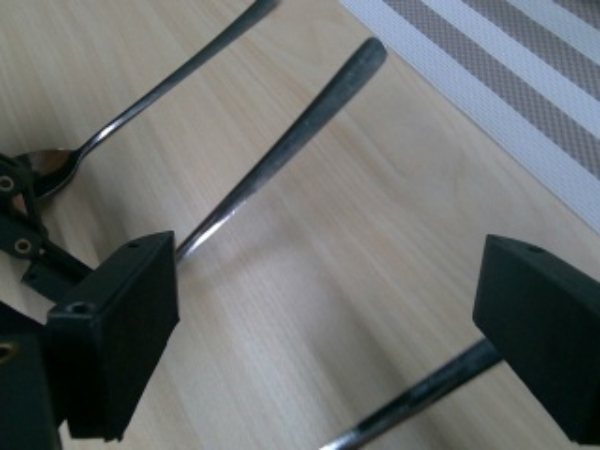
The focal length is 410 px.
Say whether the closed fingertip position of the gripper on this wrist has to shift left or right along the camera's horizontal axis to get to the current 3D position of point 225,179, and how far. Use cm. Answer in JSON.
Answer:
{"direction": "left", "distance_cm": 3.9}

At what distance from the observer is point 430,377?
0.139m

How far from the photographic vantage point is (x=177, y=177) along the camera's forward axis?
19.1cm

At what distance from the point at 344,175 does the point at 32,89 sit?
200 millimetres

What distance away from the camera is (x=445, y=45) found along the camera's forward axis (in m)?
0.176

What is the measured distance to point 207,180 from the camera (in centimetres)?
18.6

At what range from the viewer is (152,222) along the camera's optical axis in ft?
0.611

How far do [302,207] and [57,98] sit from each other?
0.167 m

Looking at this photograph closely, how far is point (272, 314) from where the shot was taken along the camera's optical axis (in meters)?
0.159

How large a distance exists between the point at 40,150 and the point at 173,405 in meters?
0.154

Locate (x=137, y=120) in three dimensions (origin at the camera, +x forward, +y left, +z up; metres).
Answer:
(0.208, 0.084, 0.054)

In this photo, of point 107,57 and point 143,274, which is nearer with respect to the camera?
point 143,274

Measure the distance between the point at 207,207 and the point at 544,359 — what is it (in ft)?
0.461

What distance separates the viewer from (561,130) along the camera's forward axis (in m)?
0.153

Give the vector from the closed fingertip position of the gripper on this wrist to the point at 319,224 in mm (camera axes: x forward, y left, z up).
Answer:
(53, -3, 9)

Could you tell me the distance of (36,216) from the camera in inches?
5.62

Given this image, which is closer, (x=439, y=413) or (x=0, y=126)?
(x=439, y=413)

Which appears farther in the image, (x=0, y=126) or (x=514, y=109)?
(x=0, y=126)

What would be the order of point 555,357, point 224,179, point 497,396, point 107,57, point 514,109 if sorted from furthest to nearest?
point 107,57
point 224,179
point 514,109
point 497,396
point 555,357

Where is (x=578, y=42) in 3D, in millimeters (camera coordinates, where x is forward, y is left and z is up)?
(161, -108, 71)

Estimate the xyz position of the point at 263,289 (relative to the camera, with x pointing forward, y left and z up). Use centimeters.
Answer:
(16.3, 1.5, -2.6)

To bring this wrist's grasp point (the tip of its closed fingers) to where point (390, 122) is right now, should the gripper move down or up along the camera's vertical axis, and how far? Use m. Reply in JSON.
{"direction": "up", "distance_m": 0.051}

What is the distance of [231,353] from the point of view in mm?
158

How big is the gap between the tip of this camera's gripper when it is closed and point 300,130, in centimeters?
4.5

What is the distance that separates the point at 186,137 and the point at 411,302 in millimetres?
128

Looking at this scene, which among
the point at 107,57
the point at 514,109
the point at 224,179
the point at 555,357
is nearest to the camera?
the point at 555,357

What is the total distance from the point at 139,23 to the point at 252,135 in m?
0.112
